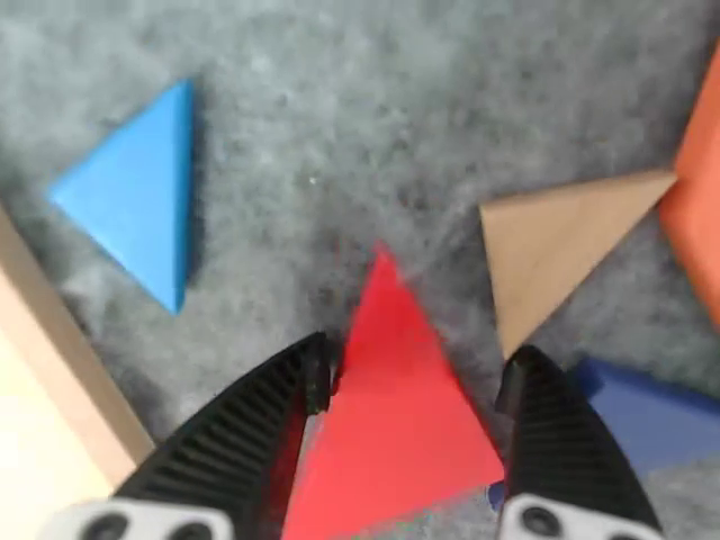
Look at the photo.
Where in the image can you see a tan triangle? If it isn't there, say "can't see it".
(550,243)
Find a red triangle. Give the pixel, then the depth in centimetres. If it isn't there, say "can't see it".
(394,432), 12.4 cm
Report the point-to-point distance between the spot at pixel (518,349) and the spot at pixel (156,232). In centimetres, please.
8.0 cm
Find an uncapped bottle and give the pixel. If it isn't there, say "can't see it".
can't see it
